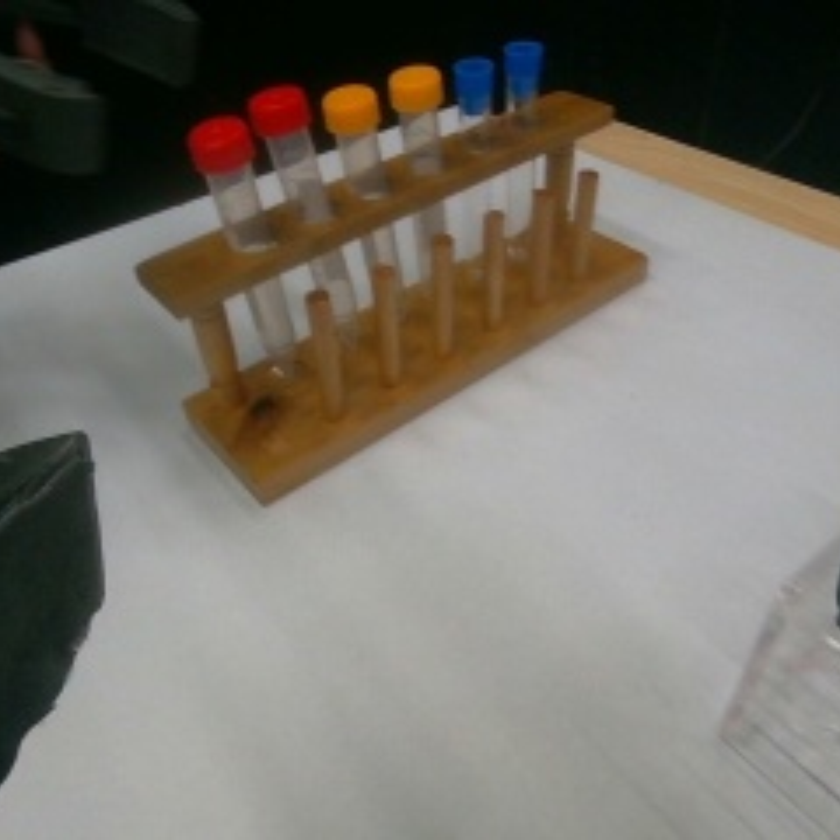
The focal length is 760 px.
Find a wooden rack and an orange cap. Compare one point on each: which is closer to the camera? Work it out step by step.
Wooden rack: pixel (281, 425), depth ≈ 31.8 cm
Orange cap: pixel (351, 113), depth ≈ 28.7 cm
Comparison: 28.7 < 31.8
Closer: orange cap
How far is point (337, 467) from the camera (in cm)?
31.9
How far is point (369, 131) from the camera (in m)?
0.296
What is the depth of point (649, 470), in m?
0.304
